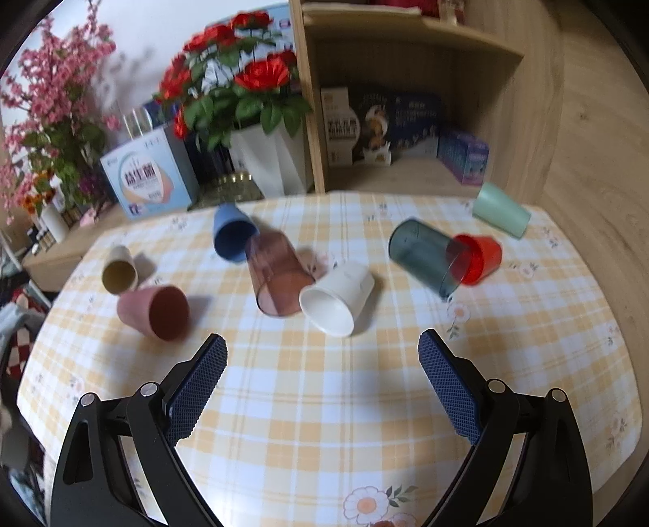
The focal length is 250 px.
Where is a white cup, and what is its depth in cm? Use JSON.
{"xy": [350, 286], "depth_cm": 25.0}
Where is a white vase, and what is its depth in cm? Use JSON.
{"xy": [276, 159], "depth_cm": 44.7}
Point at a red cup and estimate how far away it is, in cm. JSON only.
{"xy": [485, 249], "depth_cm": 25.5}
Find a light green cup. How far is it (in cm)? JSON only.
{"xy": [494, 207], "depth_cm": 34.9}
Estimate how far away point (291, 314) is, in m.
0.297
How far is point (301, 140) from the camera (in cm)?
44.7
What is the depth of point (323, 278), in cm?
25.9
